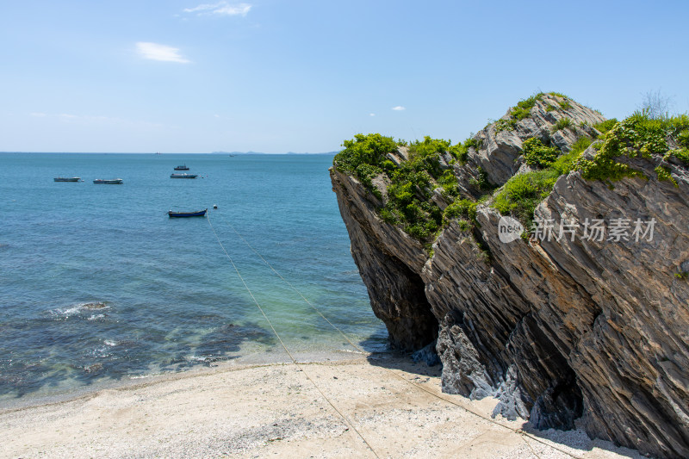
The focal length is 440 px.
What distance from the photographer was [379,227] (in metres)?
24.6

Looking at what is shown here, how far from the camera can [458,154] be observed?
24156 mm

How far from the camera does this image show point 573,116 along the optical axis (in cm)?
1962

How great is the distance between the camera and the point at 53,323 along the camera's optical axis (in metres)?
32.0

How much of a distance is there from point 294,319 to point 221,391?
37.5 feet

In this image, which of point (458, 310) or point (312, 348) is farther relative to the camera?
point (312, 348)

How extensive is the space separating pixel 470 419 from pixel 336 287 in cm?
2362

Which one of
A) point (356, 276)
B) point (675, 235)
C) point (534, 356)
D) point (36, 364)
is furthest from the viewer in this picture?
point (356, 276)

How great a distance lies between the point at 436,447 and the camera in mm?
17031

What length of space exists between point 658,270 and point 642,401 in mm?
4552

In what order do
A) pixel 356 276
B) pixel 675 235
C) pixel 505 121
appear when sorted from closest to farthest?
pixel 675 235
pixel 505 121
pixel 356 276

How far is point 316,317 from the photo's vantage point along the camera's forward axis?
3512 cm

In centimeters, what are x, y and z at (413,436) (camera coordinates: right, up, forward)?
(281, -838, 1798)

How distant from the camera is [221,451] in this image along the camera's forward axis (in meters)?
17.4

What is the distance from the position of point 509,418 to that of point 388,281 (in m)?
11.0

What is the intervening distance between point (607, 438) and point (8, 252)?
57377 millimetres

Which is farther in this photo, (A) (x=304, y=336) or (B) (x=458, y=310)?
(A) (x=304, y=336)

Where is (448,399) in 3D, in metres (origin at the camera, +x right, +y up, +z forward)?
(4.97, -8.13, 21.27)

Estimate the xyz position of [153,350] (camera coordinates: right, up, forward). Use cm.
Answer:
(-1256, -794, 2922)

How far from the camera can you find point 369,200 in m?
25.0

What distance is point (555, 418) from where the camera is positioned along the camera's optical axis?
17.0 metres

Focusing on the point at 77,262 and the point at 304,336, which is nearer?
the point at 304,336

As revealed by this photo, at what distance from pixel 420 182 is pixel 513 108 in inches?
233
